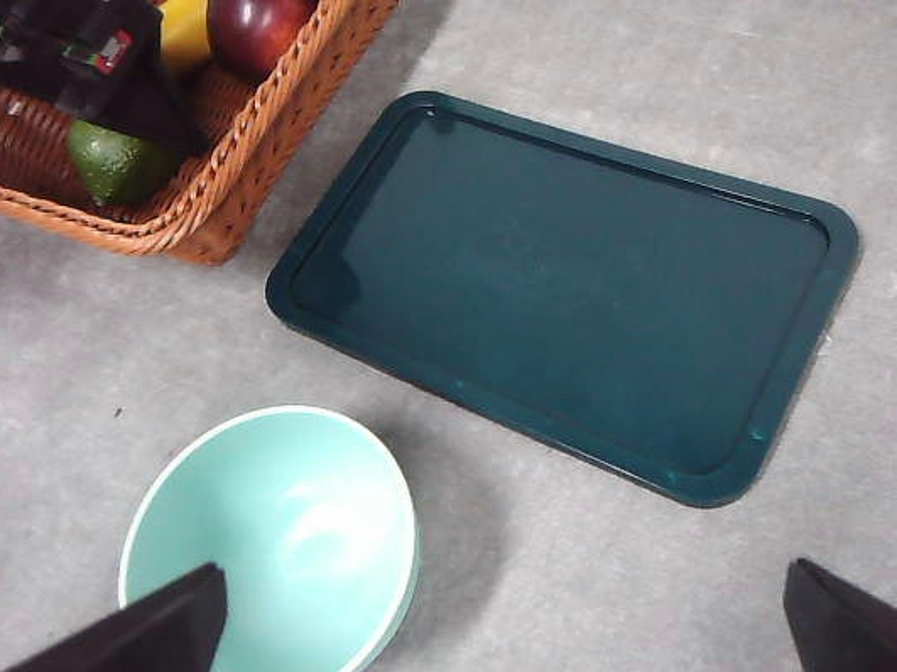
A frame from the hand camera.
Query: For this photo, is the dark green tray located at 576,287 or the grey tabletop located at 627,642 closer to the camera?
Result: grey tabletop
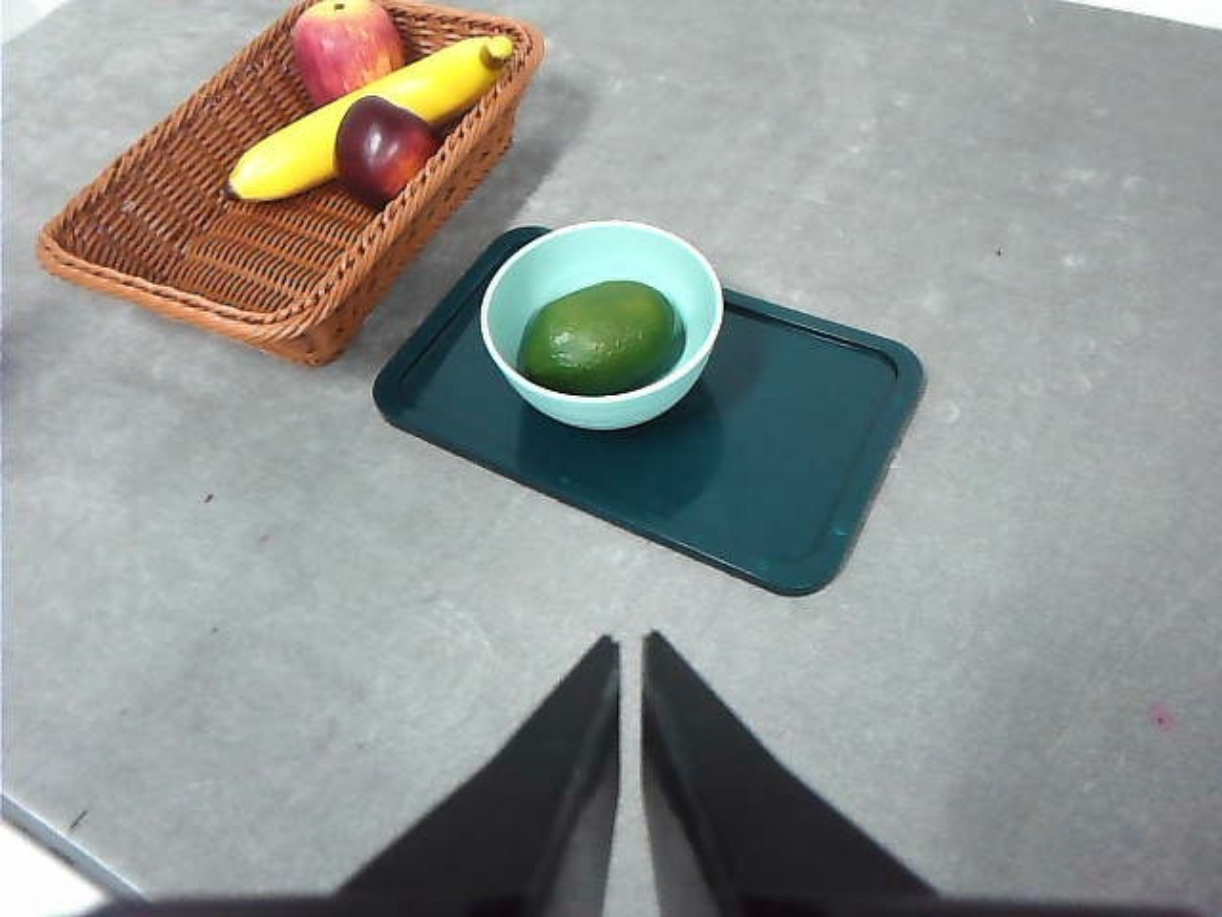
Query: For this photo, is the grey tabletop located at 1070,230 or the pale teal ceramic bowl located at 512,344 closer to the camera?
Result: pale teal ceramic bowl
